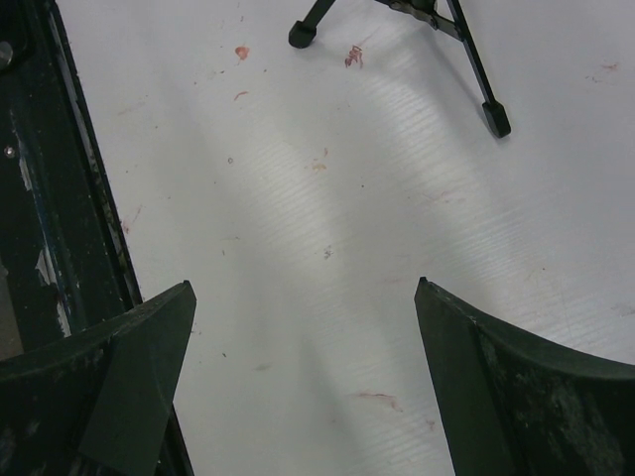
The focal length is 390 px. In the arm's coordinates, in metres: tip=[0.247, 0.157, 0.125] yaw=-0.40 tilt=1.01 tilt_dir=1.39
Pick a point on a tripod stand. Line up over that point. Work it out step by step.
Tripod stand: at (303, 32)
Where the gripper would land: (367, 287)
Error right in the image ≈ -0.037 m
Error up in the image ≈ 0.175 m
Image right, in the arm's axes = (cos(yaw), sin(yaw)) = (cos(-0.40), sin(-0.40)) = (0.921, -0.389)
Image up, in the arm's axes = (-sin(yaw), cos(yaw)) = (0.389, 0.921)
Move = error right · image right + error up · image up = -0.037 · (0.921, -0.389) + 0.175 · (0.389, 0.921) = (0.034, 0.176) m
Target = tip + move = (0.247, 0.157) + (0.034, 0.176) = (0.281, 0.333) m
Distance to move = √(0.034² + 0.176²) = 0.179 m
Lined up to begin with (within 0.02 m)? 0.179 ≥ 0.02, so no
